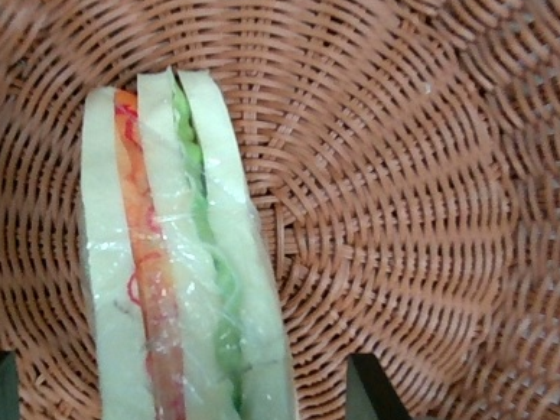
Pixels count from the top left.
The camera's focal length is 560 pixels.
(1) Work out how far the spot at (214, 185) is from the camera's viewpoint. I need it in cm. Use a full sentence.
Solution: The distance between the lens and the spot at (214, 185) is 16.7 centimeters.
(2) What's the camera depth reading for the spot at (422, 158), in cm? Use a full sentence.
Solution: The range from the camera to the spot at (422, 158) is 22.1 centimeters.
(3) Give me the depth of the sandwich at (188, 319). I need it in cm. Use a full sentence.
Solution: The depth of the sandwich at (188, 319) is 14.1 centimeters.
